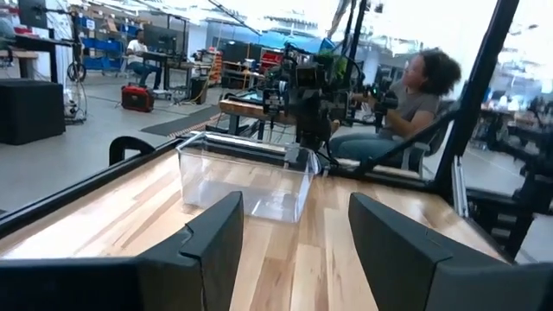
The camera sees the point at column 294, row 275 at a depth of 37 centimeters.
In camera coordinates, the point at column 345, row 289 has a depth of 36 centimeters.
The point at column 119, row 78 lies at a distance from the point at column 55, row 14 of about 181 centimeters.
